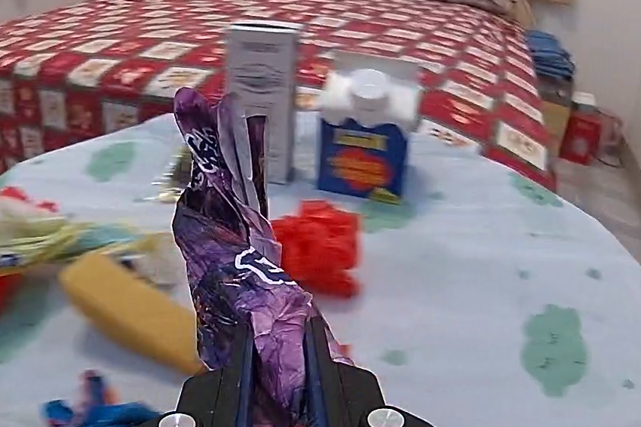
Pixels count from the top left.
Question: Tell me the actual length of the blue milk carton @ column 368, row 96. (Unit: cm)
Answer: 11.3

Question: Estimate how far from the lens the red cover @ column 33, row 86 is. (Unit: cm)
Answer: 79.1

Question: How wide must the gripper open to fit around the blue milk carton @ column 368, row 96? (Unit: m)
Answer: 0.069

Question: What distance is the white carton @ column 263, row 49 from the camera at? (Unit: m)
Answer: 0.334

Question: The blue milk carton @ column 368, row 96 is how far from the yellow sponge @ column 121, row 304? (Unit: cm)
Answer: 22.0

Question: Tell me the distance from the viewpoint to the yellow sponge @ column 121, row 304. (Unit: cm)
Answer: 22.5

